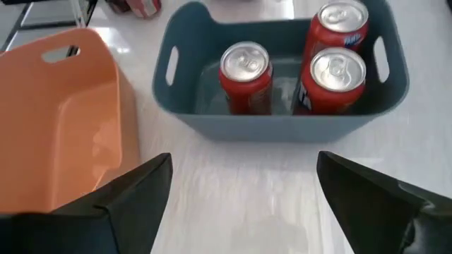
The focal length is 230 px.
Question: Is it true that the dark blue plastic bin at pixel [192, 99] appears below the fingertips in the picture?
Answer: no

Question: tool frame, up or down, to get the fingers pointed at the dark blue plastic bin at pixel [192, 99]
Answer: down

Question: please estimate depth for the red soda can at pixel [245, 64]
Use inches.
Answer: 10.2

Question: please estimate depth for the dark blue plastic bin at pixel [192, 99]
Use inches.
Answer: 14.8

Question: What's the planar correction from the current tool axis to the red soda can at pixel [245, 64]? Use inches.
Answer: right 0.5, up 1.2

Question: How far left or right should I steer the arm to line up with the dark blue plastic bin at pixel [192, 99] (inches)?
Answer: left 2.6

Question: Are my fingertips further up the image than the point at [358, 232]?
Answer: yes

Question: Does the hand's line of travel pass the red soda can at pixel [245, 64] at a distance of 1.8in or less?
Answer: yes

